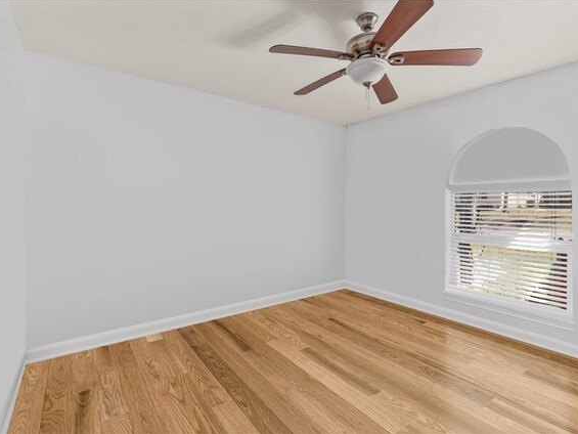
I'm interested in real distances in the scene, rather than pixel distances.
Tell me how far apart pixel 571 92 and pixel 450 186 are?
1234 mm

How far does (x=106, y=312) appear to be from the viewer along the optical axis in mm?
2761

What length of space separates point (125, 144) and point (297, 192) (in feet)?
6.49

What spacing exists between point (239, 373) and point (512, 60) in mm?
3182

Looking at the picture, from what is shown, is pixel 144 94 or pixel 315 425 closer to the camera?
pixel 315 425

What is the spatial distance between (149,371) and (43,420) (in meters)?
0.62

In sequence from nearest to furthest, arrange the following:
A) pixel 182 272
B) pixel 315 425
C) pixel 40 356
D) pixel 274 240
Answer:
pixel 315 425 → pixel 40 356 → pixel 182 272 → pixel 274 240

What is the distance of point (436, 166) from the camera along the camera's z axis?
3365mm

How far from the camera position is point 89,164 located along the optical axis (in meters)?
2.67

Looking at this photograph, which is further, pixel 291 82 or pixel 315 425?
pixel 291 82

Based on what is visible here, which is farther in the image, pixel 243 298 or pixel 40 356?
pixel 243 298

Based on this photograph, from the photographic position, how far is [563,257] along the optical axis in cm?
255

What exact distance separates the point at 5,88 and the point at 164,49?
39.8 inches

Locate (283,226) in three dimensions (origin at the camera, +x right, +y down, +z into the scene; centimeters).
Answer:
(-6, 12, 387)

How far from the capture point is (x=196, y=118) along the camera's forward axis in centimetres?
320

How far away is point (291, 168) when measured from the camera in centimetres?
392

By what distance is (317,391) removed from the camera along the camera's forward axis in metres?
2.03

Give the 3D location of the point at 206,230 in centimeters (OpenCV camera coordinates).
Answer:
(-86, 14, 328)

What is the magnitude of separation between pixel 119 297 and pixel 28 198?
1.05 meters

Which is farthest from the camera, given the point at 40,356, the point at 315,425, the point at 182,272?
the point at 182,272

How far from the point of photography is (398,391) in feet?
6.57

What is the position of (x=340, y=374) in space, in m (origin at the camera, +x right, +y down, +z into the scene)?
(0.37, 1.14, 2.22)

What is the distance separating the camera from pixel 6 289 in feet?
5.90
